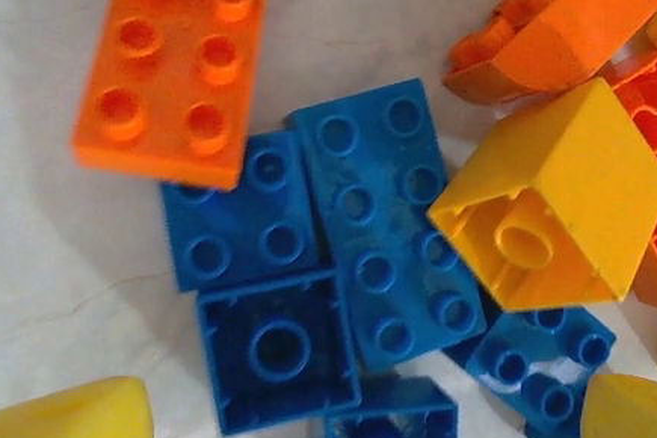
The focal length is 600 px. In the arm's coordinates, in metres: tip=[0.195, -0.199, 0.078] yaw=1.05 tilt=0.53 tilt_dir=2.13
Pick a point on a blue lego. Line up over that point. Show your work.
Blue lego: pixel (251, 233)
Where the gripper would land: (315, 341)
Offset right in the picture ≈ -0.014 m
Offset up in the picture ≈ 0.024 m
Picture right, in the arm's axes = (cos(yaw), sin(yaw)) = (cos(1.05), sin(1.05)) = (0.498, 0.867)
Picture up, in the arm's axes = (-sin(yaw), cos(yaw)) = (-0.867, 0.498)
Move = offset right * picture right + offset up * picture up = -0.014 * (0.498, 0.867) + 0.024 * (-0.867, 0.498) = (-0.028, 0.000) m
Goal = tip + move = (0.195, -0.199) + (-0.028, 0.000) = (0.167, -0.199) m
Distance to move = sqrt((-0.028)^2 + 0.000^2) = 0.028 m
Lined up before moving (within 0.02 m)? 0.028 >= 0.02, so no
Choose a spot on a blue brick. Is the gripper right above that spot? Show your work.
Blue brick: pixel (372, 154)
Where the gripper would land: (315, 341)
Offset right in the picture ≈ 0.014 m
Offset up in the picture ≈ 0.042 m
Picture right, in the arm's axes = (cos(yaw), sin(yaw)) = (cos(1.05), sin(1.05)) = (0.498, 0.867)
Picture up, in the arm's axes = (-sin(yaw), cos(yaw)) = (-0.867, 0.498)
Move = offset right * picture right + offset up * picture up = 0.014 * (0.498, 0.867) + 0.042 * (-0.867, 0.498) = (-0.029, 0.033) m
Goal = tip + move = (0.195, -0.199) + (-0.029, 0.033) = (0.166, -0.166) m
Distance to move = sqrt((-0.029)^2 + 0.033^2) = 0.044 m
Lined up (within 0.02 m)? 0.044 >= 0.02, so no
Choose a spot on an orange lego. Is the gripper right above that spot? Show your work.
Orange lego: pixel (166, 101)
Where the gripper would land: (315, 341)
Offset right in the picture ≈ -0.031 m
Offset up in the picture ≈ 0.052 m
Picture right, in the arm's axes = (cos(yaw), sin(yaw)) = (cos(1.05), sin(1.05)) = (0.498, 0.867)
Picture up, in the arm's axes = (-sin(yaw), cos(yaw)) = (-0.867, 0.498)
Move = offset right * picture right + offset up * picture up = -0.031 * (0.498, 0.867) + 0.052 * (-0.867, 0.498) = (-0.061, -0.001) m
Goal = tip + move = (0.195, -0.199) + (-0.061, -0.001) = (0.134, -0.200) m
Distance to move = sqrt((-0.061)^2 + (-0.001)^2) = 0.061 m
Lined up (within 0.02 m)? 0.061 >= 0.02, so no
